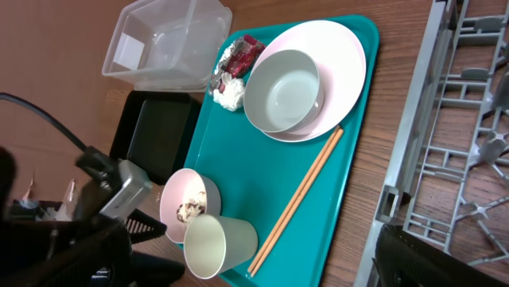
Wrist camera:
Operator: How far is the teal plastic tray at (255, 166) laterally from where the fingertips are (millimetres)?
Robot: Right by 4 mm.
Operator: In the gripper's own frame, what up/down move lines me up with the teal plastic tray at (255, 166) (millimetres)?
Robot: Down by 134 mm.
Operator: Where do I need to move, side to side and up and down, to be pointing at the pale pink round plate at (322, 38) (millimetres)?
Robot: Right by 100 mm / up by 53 mm.
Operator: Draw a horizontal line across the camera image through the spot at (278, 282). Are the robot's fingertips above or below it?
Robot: Above.
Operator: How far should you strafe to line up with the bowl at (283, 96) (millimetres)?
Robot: Right by 47 mm.
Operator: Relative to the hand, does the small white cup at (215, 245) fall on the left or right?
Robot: Left.
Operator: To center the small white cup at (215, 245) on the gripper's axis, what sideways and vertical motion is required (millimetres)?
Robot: Left by 51 mm / down by 198 mm.
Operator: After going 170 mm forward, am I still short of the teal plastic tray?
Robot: Yes.
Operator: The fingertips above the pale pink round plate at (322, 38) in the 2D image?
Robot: No.
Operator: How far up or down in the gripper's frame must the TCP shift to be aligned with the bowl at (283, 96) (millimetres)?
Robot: Down by 30 mm.
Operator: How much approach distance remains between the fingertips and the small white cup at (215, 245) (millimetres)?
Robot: 184 mm.
